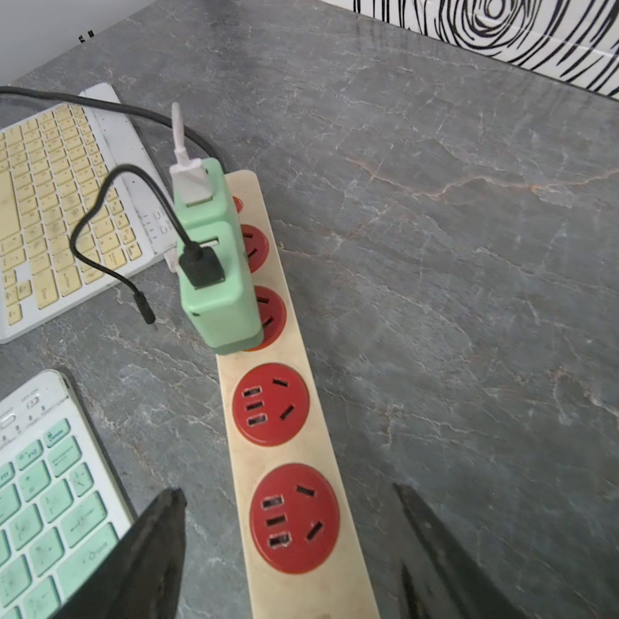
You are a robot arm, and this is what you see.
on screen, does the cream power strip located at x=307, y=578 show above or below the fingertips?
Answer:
Below
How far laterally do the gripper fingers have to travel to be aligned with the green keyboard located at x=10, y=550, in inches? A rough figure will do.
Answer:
Left by 5 in
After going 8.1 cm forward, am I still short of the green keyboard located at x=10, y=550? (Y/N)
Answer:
N
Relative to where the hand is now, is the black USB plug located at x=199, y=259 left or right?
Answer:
Left
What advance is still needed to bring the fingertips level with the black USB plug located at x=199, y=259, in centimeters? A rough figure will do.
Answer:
6 cm
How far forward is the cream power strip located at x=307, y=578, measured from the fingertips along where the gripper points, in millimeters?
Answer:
14 mm
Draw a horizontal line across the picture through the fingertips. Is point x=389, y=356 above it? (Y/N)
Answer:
Y
